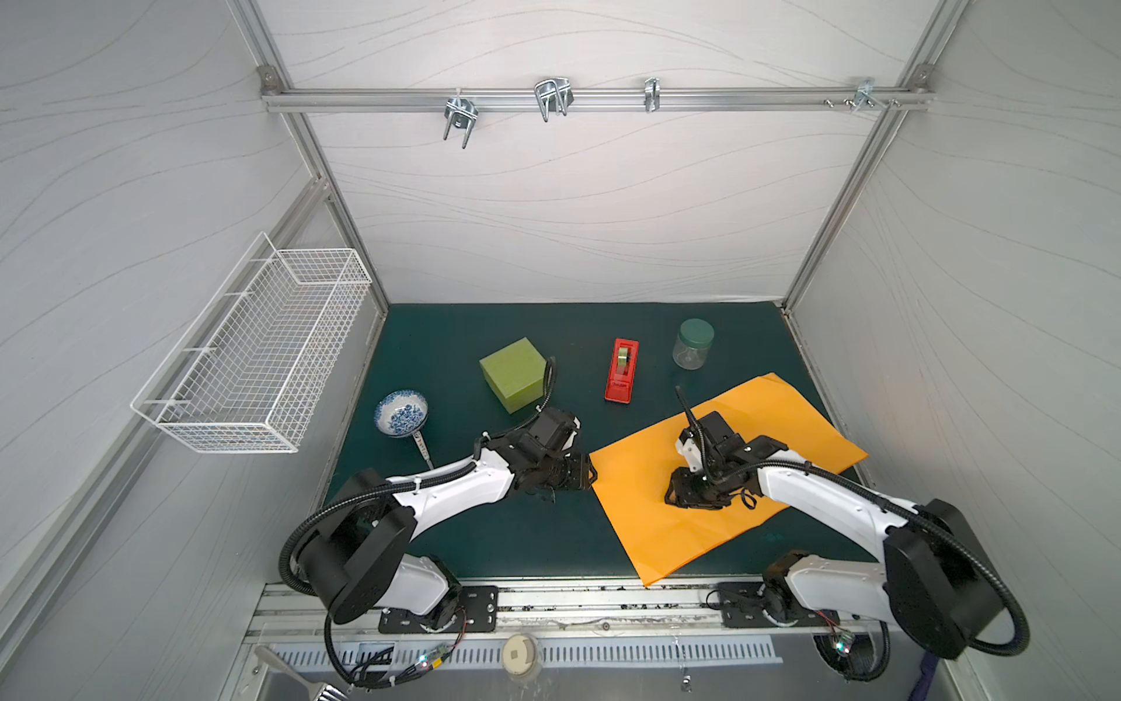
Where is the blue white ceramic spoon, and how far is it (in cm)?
(399, 413), 99.8 cm
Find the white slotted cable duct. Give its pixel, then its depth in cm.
(279, 653), 70.9 cm
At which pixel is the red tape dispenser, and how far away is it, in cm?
(620, 387), 98.8 cm
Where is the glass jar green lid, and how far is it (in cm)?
(693, 339), 103.5 cm
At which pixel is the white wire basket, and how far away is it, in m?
(247, 372), 0.696 m
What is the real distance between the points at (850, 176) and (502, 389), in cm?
93.2
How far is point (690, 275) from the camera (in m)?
1.22
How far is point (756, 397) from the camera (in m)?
1.04
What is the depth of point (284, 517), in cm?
82.6
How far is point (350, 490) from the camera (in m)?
0.46
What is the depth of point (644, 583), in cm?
78.3
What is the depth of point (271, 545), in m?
0.79
